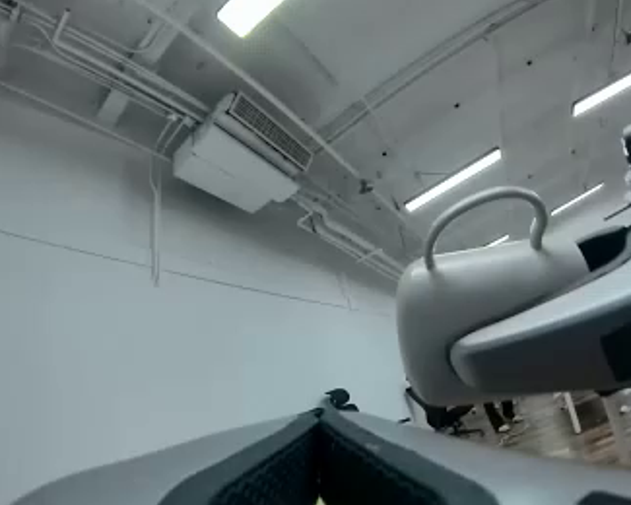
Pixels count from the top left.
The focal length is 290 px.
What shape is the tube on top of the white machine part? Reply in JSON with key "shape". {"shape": "arch"}
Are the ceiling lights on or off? On
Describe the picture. A tilted upward view of a room with a plain pale wall, exposed ceiling pipes, a white air-conditioning unit and lit strip lights, with gripper jaws at the bottom and a rounded white machine part with a looped tube on the right.
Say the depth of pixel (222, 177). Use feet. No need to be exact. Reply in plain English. Seen from the camera, pixel (222, 177) lies at a depth of 7 feet.
